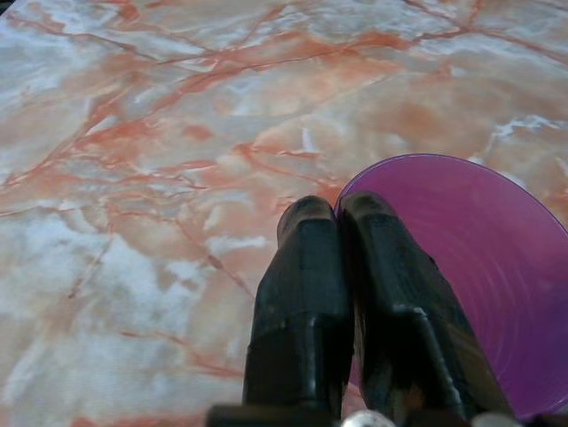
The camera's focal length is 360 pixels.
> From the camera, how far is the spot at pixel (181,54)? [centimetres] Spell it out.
Thirty-eight centimetres
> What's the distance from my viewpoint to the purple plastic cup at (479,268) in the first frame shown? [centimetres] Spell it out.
Thirteen centimetres
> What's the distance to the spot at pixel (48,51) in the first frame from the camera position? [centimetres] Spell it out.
Thirty-eight centimetres
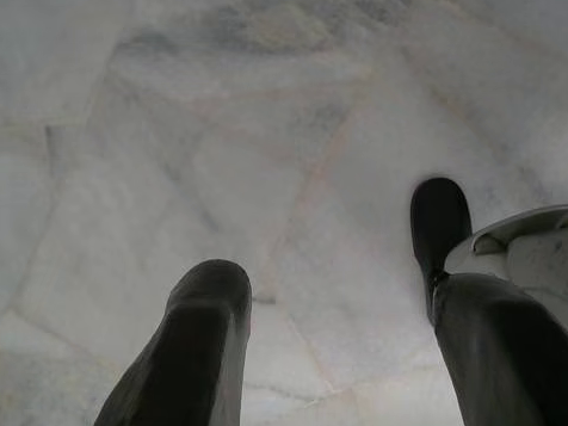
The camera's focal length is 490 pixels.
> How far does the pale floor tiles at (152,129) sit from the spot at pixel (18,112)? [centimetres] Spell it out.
Twenty-one centimetres
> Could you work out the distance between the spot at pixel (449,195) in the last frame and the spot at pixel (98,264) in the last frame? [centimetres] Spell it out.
Forty-nine centimetres
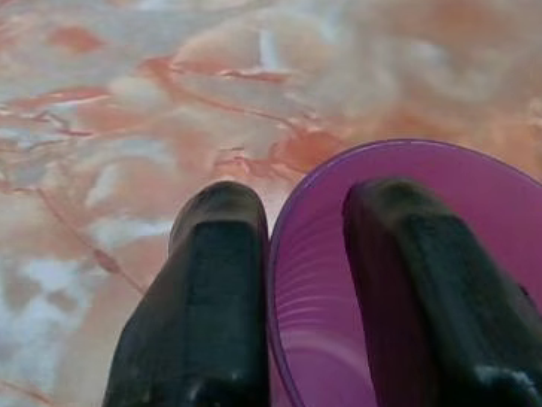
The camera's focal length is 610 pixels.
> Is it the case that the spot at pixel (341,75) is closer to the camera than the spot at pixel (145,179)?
Nope
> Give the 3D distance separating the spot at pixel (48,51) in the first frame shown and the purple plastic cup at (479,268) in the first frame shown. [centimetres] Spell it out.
Forty-five centimetres
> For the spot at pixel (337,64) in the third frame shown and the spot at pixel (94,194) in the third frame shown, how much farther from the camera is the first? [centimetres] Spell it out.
Six centimetres
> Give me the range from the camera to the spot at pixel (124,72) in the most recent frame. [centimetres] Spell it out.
Twenty-six centimetres
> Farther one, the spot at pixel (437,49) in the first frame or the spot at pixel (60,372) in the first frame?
The spot at pixel (437,49) in the first frame
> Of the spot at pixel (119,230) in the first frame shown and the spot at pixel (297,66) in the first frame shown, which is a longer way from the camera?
The spot at pixel (297,66) in the first frame shown
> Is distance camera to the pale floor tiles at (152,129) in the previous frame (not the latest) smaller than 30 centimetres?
Nope
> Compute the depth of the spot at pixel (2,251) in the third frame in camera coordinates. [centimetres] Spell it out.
Twenty centimetres
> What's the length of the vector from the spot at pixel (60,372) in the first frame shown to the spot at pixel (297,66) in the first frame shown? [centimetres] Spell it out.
Thirty-two centimetres
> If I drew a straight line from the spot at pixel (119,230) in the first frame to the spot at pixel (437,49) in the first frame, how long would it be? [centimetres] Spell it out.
Thirty-eight centimetres
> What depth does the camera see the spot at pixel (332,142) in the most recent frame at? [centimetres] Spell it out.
Twenty-four centimetres
